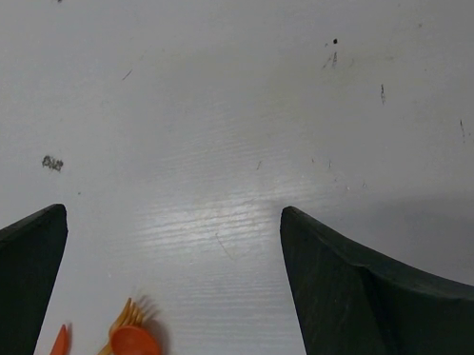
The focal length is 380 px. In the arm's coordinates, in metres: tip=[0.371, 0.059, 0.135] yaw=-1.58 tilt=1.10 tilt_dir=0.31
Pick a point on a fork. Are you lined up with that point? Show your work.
Fork: at (132, 316)
Where the gripper would land if lowered vertically: (269, 217)
Gap right in the image ~ -0.110 m
Gap up in the image ~ -0.077 m
Image right, in the arm's axes = (cos(yaw), sin(yaw)) = (cos(-1.58), sin(-1.58)) = (-0.009, -1.000)
Image up, in the arm's axes = (-sin(yaw), cos(yaw)) = (1.000, -0.009)
Move = gap right * image right + gap up * image up = -0.110 * (-0.009, -1.000) + (-0.077) * (1.000, -0.009) = (-0.076, 0.111) m
Goal = tip + move = (0.371, 0.059) + (-0.076, 0.111) = (0.295, 0.170) m
Length of the move = sqrt((-0.076)**2 + 0.111**2) = 0.135 m
Lined up (within 0.02 m)? 0.135 >= 0.02, so no
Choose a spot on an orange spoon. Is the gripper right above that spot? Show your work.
Orange spoon: at (134, 345)
Where the gripper would land if lowered vertically: (269, 217)
Gap right in the image ~ -0.101 m
Gap up in the image ~ -0.096 m
Image right, in the arm's axes = (cos(yaw), sin(yaw)) = (cos(-1.58), sin(-1.58)) = (-0.009, -1.000)
Image up, in the arm's axes = (-sin(yaw), cos(yaw)) = (1.000, -0.009)
Move = gap right * image right + gap up * image up = -0.101 * (-0.009, -1.000) + (-0.096) * (1.000, -0.009) = (-0.095, 0.102) m
Goal = tip + move = (0.371, 0.059) + (-0.095, 0.102) = (0.276, 0.161) m
Length of the move = sqrt((-0.095)**2 + 0.102**2) = 0.139 m
Lined up (within 0.02 m)? 0.139 >= 0.02, so no
